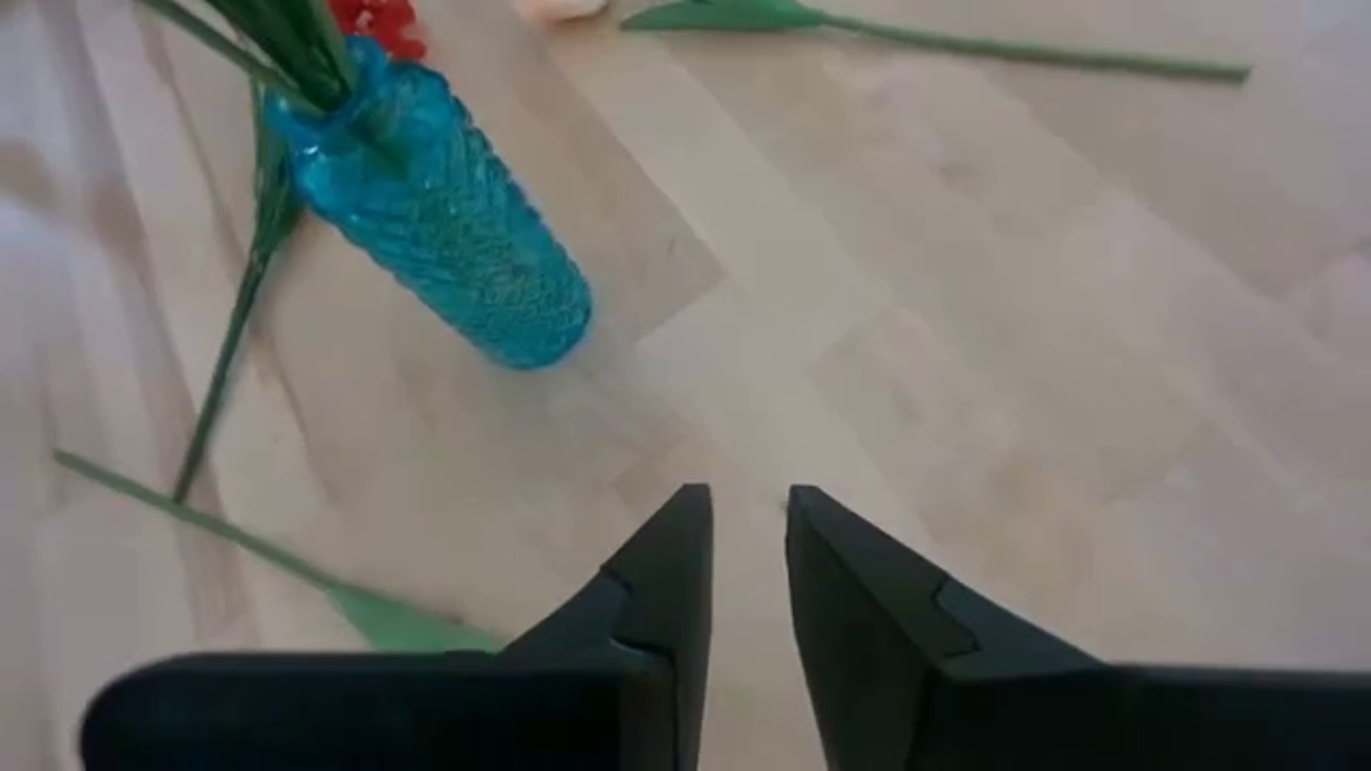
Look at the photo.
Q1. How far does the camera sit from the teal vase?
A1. 0.188 m from the camera.

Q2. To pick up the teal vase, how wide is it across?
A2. About 0.048 m.

